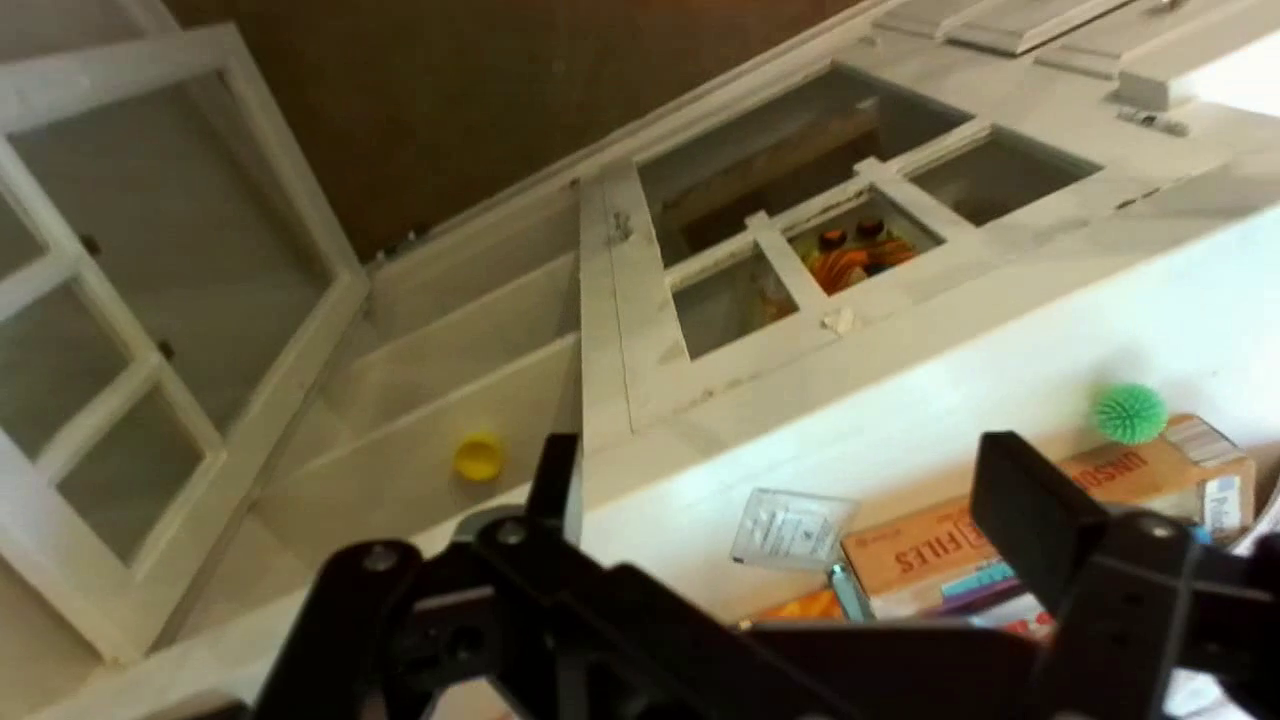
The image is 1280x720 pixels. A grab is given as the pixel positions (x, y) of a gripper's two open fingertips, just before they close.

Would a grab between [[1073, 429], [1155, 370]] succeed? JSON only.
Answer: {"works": true}

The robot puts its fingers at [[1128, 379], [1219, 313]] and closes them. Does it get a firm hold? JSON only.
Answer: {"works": false, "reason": "finger_hits_object"}

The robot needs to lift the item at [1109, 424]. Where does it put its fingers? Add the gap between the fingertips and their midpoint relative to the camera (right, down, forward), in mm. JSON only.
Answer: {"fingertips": [[1071, 431], [1158, 371]], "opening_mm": 61, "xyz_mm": [296, 24, 462]}

